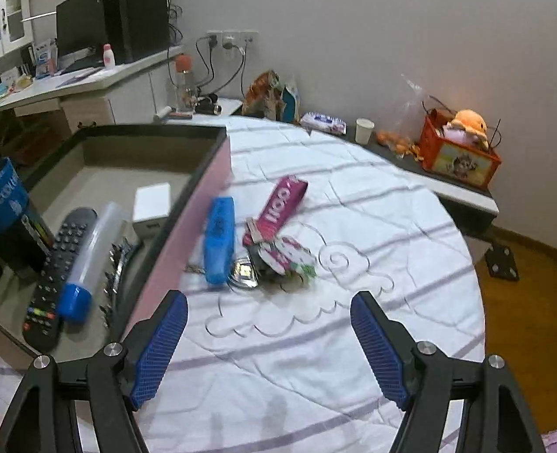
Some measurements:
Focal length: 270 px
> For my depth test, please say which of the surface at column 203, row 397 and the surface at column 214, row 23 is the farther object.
the surface at column 214, row 23
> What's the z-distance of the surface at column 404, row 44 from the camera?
~790mm
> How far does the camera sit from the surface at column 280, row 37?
~911mm
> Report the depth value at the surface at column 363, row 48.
~857mm
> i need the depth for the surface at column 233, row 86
~1115mm
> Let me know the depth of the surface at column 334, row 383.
~159mm
